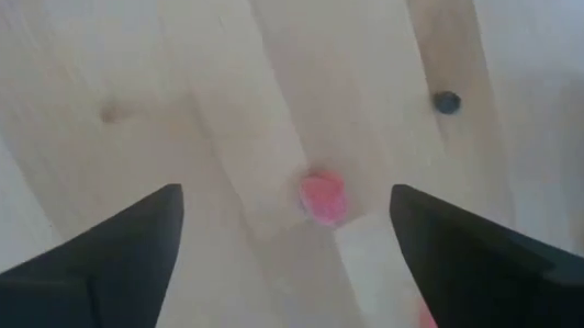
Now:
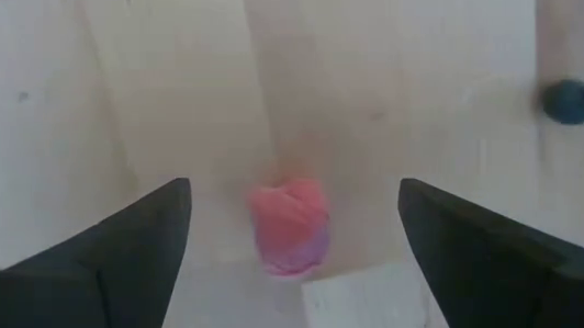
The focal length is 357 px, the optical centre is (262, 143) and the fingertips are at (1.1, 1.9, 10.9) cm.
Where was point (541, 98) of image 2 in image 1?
[433, 101]
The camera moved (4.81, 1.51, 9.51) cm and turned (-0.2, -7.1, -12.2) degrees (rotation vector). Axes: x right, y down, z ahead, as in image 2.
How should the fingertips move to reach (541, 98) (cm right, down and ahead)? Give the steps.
Match in image 1: (433, 101)
Lens distortion: small
Without the rotation = (433, 101) rotated by (0.2, 7.1, 12.2) degrees = (497, 141)
Parallax in x = 497 − 541 = -44 px
Pixels from centre = 497 − 262 = 235 px
Depth = (focal length × move right − pixels from centre × move ahead) ÷ parallax = (357 × 4.81 − 235 × 9.51) ÷ (-44) = (1717.17 − 2234.85) ÷ (-44) = -517.68 ÷ (-44) = 11.8 cm
Right of the camera = (x − centre x) × depth ÷ focal length = (541 − 262) × 11.8 ÷ 357 = 9.2 cm
Down from the camera = (y − centre y) × depth ÷ focal length = (98 − 143) × 11.8 ÷ 357 = -1.5 cm
From the fingertips = (right, down, depth) − fingertips = (9.2, -1.5, 11.8) − (1.1, 1.9, 10.9) = (8.1, -3.4, 0.9) cm
If I closed now, would that point be between the fingertips? no
